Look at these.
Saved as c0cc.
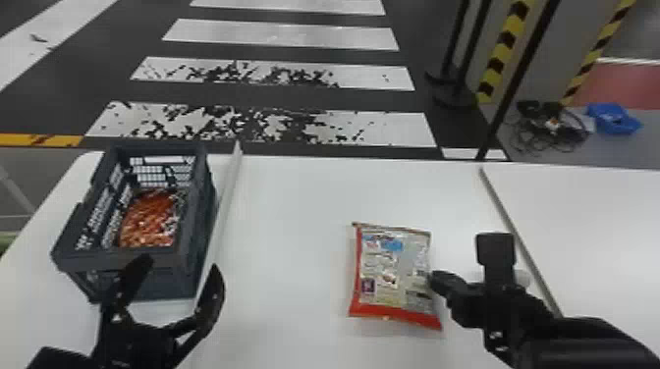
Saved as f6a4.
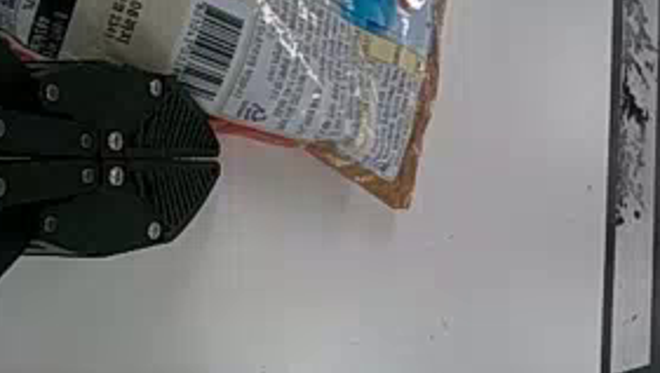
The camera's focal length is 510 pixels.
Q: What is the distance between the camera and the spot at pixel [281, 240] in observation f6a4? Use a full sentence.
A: The z-distance from the camera to the spot at pixel [281, 240] in observation f6a4 is 24.8 centimeters.
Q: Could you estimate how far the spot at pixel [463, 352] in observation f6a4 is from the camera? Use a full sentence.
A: The image puts the spot at pixel [463, 352] in observation f6a4 at a depth of 32.8 centimeters.
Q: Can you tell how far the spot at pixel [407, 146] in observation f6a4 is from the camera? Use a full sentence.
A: Relative to the camera, the spot at pixel [407, 146] in observation f6a4 sits at a depth of 24.7 centimeters.
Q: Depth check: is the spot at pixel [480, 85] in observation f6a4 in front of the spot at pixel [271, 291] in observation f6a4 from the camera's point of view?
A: no
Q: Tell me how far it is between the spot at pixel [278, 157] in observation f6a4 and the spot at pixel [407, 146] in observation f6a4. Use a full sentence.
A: The straight-line distance between the spot at pixel [278, 157] in observation f6a4 and the spot at pixel [407, 146] in observation f6a4 is 6.3 centimeters.
